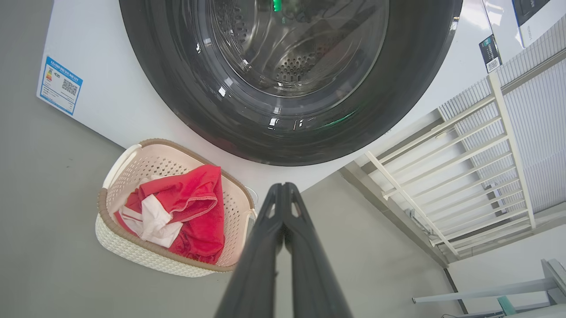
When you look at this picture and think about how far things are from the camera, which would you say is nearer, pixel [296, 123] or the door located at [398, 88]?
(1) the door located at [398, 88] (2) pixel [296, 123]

1

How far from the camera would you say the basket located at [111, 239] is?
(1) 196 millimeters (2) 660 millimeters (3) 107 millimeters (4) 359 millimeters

4

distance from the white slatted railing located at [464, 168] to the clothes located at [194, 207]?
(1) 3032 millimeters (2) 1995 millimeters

2

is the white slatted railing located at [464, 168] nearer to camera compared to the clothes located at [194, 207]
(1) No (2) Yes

1

